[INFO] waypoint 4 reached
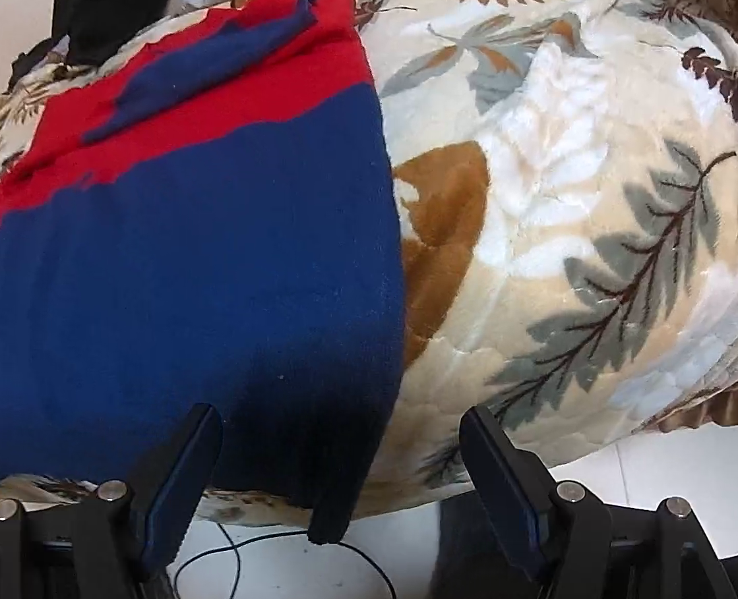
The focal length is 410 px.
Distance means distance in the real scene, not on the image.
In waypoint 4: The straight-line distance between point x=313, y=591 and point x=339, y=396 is 43 centimetres.
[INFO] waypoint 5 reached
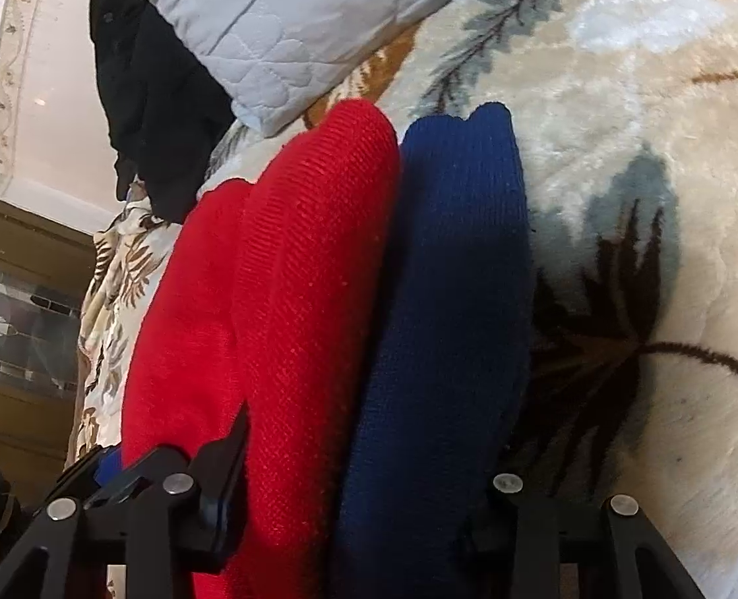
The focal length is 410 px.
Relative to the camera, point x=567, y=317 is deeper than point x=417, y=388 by 5 centimetres.
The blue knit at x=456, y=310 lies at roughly 8 centimetres from the camera.
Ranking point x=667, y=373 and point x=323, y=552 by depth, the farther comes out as point x=667, y=373.
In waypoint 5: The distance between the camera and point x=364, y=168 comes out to 8 centimetres.
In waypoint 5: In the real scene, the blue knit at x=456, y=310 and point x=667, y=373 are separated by 8 centimetres, point to point.
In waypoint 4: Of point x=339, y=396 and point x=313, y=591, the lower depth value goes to point x=339, y=396.
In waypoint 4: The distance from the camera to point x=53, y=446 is 15 centimetres.
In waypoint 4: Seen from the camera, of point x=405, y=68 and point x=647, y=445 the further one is point x=647, y=445.
